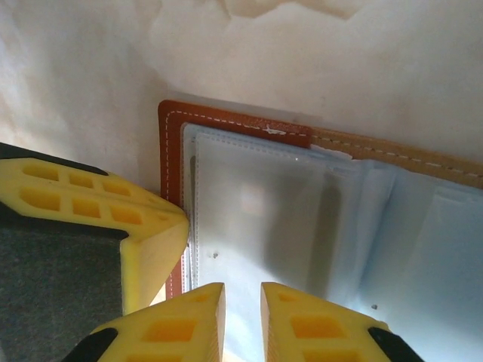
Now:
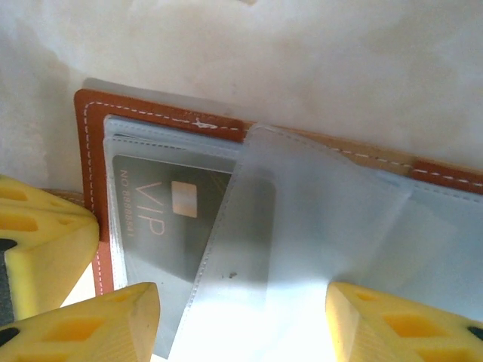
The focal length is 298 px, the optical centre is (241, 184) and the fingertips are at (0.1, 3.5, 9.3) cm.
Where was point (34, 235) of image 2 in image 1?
[141, 228]
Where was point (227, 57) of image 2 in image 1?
[318, 71]
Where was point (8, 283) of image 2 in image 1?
[120, 270]
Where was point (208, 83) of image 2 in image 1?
[296, 96]
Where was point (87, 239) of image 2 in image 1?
[180, 235]
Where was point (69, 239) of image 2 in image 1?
[167, 234]
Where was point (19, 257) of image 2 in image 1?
[131, 247]
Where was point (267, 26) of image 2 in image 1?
[363, 39]
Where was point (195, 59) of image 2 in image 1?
[285, 73]
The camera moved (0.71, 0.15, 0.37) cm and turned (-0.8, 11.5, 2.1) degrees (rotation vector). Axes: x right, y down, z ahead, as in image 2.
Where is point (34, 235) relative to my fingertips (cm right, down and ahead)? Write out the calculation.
Match in image 1: (141, 228)
Lens distortion: too large to triangulate
Depth: about 8.2 cm
Right of the camera = (x - centre x) * depth / focal length = (34 - 241) * 8.2 / 298 = -5.7 cm
Down from the camera = (y - centre y) * depth / focal length = (235 - 184) * 8.2 / 298 = 1.4 cm
From the fingertips = (right, down, depth) - fingertips = (-5.7, 1.4, 8.2) - (0.1, 3.5, 9.3) = (-5.8, -2.1, -1.1) cm
Is that point where the fingertips would close? no
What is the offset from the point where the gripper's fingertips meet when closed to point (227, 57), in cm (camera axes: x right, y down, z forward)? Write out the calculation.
Match in image 1: (318, 71)
Lens distortion: small
Corrected for the turn = (318, 71) rotated by (0.8, -11.5, -2.1) degrees = (253, 68)
Disparity in x = 253 - 227 = 26 px
Pixels from centre = 253 - 241 = 12 px
Depth = (focal length * move right - pixels from centre * move ahead) / disparity = (298 * 0.71 - 12 * 0.37) / 26 = (211.58 - 4.44) / 26 = 207.14 / 26 = 8.0 cm
Right of the camera = (x - centre x) * depth / focal length = (227 - 241) * 8.0 / 298 = -0.4 cm
Down from the camera = (y - centre y) * depth / focal length = (57 - 184) * 8.0 / 298 = -3.4 cm
From the fingertips = (right, down, depth) - fingertips = (-0.4, -3.4, 8.0) - (0.1, 3.5, 9.3) = (-0.5, -6.9, -1.3) cm
Is that point where the fingertips would close? no
